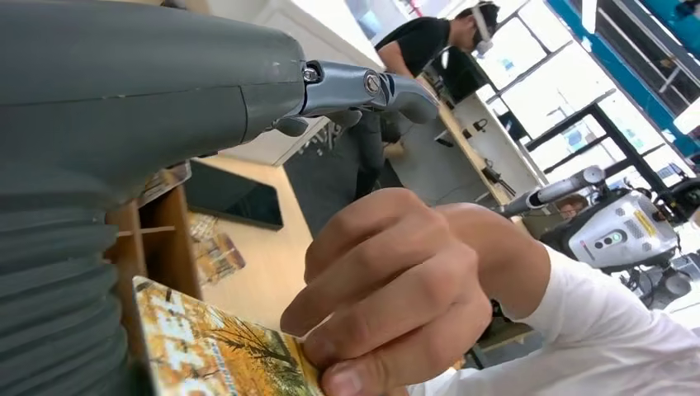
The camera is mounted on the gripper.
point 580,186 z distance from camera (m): 1.59
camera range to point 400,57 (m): 1.77
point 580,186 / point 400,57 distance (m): 1.04
